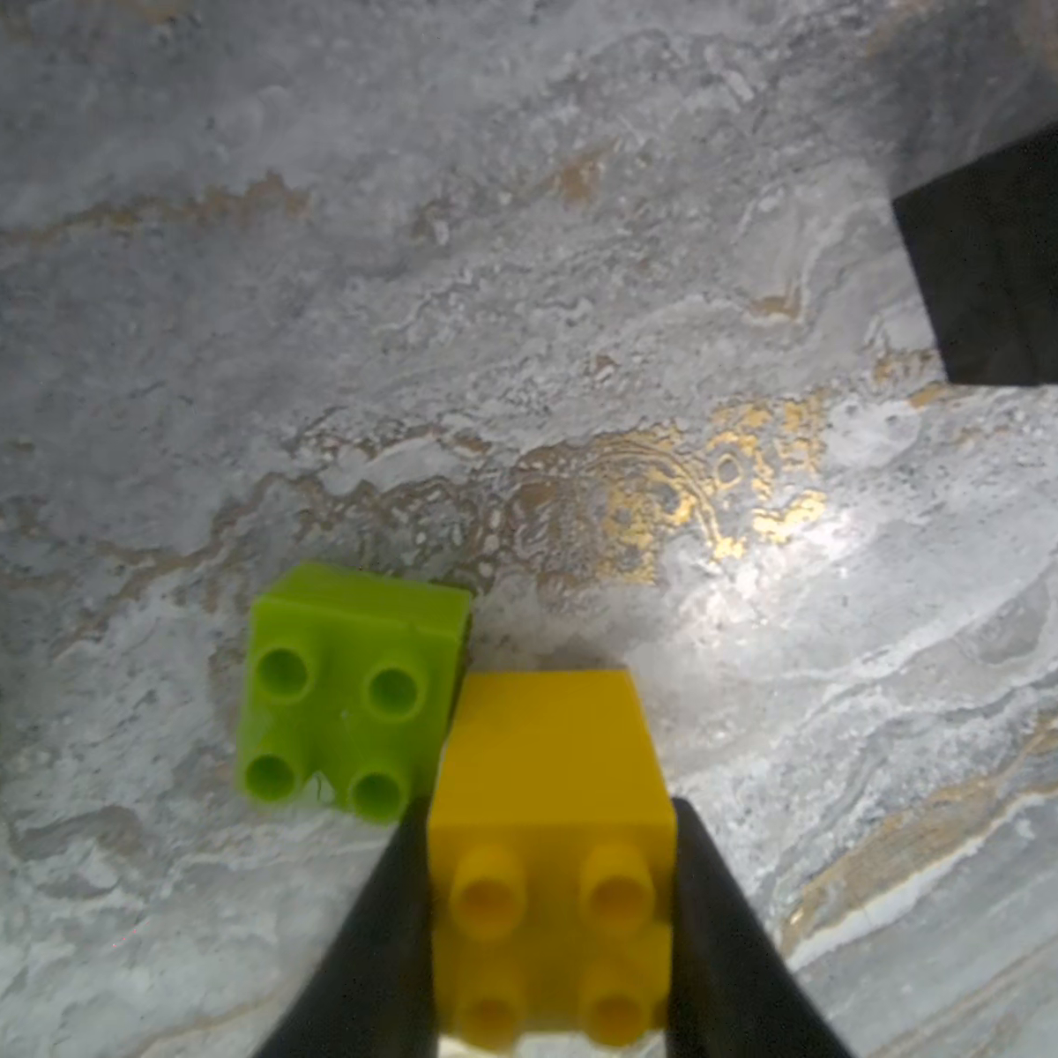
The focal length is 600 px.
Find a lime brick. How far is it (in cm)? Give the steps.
Location: (354, 696)
Edges: (246, 677), (451, 712)
Size in the image = √((451 − 246)² + (712 − 677)²) = 208 px
Actual size ≈ 2.8 cm
Depth = focal length × actual size ÷ size in the image = 600 × 2.8 ÷ 208 = 8.1 cm
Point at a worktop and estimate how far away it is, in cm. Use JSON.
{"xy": [637, 275], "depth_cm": 8.7}
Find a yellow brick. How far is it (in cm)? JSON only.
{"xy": [547, 761], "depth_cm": 8.0}
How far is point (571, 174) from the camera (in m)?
0.083
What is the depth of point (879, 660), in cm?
10.2
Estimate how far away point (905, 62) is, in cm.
8.0
